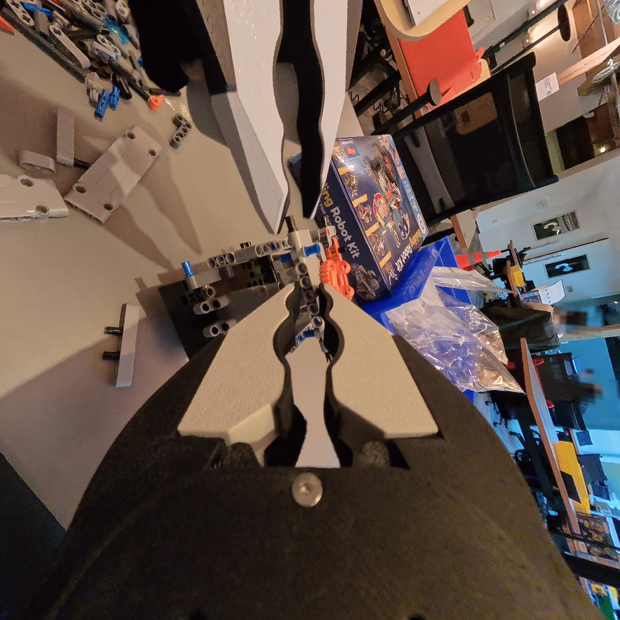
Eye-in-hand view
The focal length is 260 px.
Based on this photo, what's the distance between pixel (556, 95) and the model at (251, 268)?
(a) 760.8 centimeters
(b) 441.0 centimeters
(a)
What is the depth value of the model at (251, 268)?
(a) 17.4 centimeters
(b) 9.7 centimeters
(a)
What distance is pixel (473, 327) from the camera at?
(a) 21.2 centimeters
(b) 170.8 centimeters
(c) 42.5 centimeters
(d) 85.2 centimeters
(c)
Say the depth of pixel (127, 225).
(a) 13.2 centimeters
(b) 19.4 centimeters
(b)
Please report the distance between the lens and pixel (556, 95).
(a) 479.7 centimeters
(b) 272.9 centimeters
(a)
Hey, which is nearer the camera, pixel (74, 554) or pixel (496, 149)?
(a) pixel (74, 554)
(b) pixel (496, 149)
(a)
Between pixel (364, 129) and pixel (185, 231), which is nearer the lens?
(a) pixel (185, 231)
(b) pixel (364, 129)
(a)
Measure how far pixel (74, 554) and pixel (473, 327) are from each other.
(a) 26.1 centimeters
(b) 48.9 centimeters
(b)
